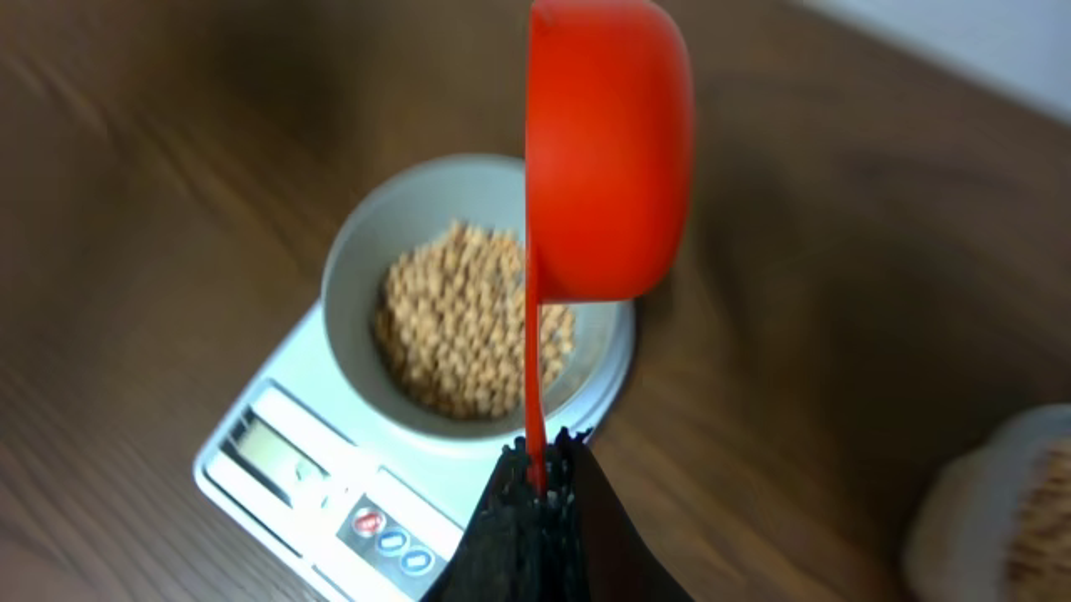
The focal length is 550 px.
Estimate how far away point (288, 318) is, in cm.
30.9
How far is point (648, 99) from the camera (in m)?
0.090
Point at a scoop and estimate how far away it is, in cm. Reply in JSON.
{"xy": [611, 109], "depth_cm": 8.9}
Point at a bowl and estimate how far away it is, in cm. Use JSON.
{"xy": [466, 186], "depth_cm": 24.9}
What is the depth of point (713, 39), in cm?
37.2
